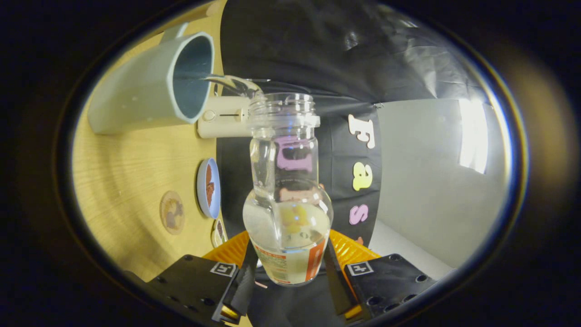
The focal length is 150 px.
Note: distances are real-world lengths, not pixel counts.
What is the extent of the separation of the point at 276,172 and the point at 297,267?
0.279ft

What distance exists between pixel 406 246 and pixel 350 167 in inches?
54.47

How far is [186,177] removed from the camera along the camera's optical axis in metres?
0.291

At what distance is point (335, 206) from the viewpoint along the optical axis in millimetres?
1106

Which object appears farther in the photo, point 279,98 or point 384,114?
point 384,114

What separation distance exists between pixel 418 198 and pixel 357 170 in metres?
0.902

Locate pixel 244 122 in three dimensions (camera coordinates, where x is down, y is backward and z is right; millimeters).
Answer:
(-156, -396, -142)

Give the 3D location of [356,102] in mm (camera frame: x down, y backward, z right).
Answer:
(-784, -1283, 643)

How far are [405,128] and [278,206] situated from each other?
1.812m

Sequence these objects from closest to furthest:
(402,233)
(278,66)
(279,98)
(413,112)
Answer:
(279,98)
(278,66)
(413,112)
(402,233)

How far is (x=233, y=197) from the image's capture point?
0.825 metres

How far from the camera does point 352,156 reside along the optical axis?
120.6 cm

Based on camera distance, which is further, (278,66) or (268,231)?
(278,66)

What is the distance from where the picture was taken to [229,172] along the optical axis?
82.4cm

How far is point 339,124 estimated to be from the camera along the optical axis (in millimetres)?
1160

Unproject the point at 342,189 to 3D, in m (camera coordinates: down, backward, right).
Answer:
(0.181, -1.138, 0.383)

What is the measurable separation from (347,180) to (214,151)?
0.995 meters

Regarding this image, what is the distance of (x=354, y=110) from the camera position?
127.4 cm

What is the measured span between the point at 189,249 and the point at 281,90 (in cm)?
112.3

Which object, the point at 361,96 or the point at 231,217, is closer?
the point at 231,217

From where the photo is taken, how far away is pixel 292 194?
0.085 meters

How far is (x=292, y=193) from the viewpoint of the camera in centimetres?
8.5

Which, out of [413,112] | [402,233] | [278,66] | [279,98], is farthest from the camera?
[402,233]
